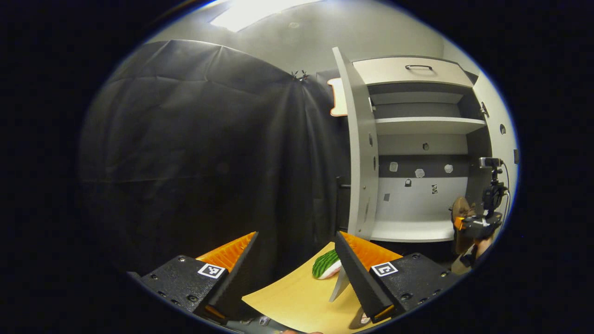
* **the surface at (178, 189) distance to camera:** 0.344 m
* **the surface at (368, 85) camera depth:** 0.394 m
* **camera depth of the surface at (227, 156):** 0.497 m
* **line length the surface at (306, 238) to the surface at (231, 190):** 0.589 m
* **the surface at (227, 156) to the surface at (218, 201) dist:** 0.187 m
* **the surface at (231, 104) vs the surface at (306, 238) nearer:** the surface at (231, 104)
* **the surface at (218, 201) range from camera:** 0.454 m
